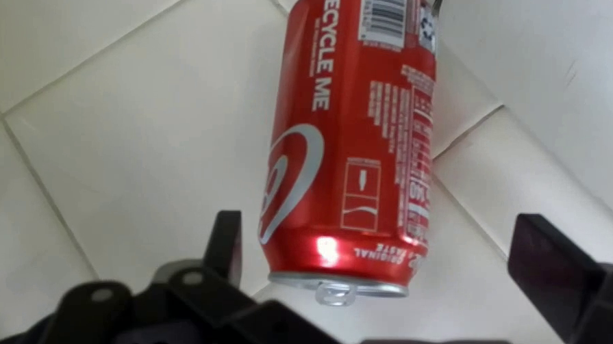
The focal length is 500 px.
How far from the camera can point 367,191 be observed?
0.18 metres

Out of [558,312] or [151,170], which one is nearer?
[558,312]

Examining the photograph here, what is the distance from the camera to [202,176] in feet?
0.81

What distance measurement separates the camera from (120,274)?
0.23 m

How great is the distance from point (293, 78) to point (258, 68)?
2.71 inches

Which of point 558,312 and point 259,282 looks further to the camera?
point 259,282

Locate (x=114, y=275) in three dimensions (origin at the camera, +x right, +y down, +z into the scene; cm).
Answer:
(-9.1, 4.9, 23.5)

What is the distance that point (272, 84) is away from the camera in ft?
0.85

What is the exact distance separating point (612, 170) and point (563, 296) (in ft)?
0.82

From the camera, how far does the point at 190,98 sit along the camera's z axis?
26.1 cm

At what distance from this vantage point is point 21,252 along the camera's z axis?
240 mm

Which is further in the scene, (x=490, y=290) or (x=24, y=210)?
(x=24, y=210)

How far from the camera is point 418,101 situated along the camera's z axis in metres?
0.19

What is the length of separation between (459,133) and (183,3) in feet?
0.54

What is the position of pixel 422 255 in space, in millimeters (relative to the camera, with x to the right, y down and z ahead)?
(42, 31, 187)

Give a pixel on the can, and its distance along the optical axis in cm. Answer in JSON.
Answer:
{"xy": [349, 132], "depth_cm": 18.2}

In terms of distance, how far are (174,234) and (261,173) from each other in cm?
5.1

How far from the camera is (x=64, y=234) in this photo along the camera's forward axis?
0.24 m
